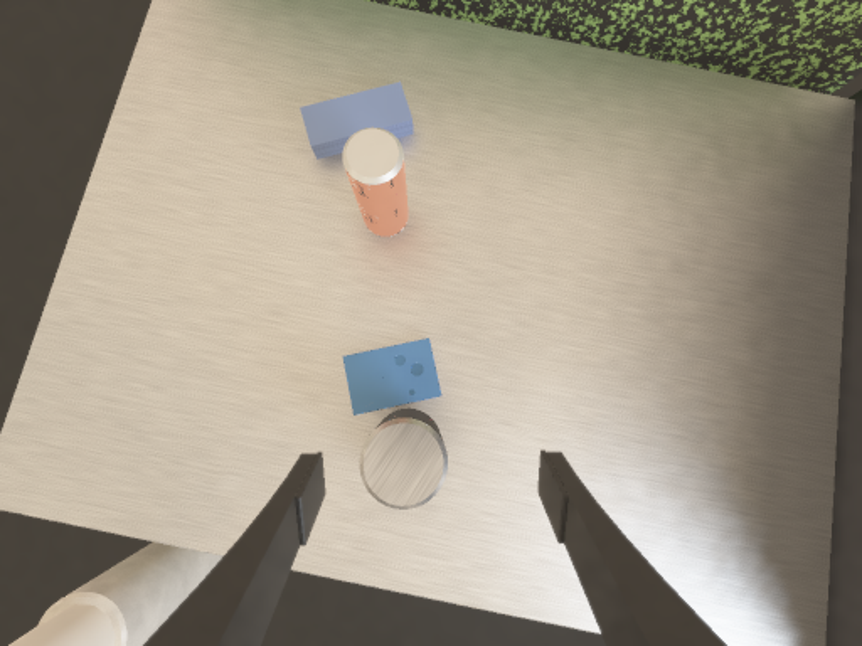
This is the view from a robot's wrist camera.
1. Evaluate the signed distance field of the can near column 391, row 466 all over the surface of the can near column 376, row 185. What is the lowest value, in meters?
0.199 m
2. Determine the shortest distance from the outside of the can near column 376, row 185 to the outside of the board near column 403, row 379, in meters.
0.127 m
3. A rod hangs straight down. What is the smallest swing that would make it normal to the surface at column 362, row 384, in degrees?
0 deg
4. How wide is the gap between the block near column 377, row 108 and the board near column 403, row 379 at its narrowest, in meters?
0.242 m
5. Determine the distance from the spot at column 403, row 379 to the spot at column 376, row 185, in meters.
0.203 m
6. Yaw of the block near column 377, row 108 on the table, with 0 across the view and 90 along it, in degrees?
17 deg
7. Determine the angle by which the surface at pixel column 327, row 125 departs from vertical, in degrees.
90 deg
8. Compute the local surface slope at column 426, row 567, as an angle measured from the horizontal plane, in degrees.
0 deg
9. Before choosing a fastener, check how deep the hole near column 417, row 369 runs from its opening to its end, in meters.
0.006 m
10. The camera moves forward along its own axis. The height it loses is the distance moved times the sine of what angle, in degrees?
82 deg
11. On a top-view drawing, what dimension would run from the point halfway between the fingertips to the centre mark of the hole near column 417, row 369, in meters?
0.037 m
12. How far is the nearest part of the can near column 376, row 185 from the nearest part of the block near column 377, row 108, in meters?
0.067 m
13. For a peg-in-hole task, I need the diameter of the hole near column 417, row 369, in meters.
0.014 m
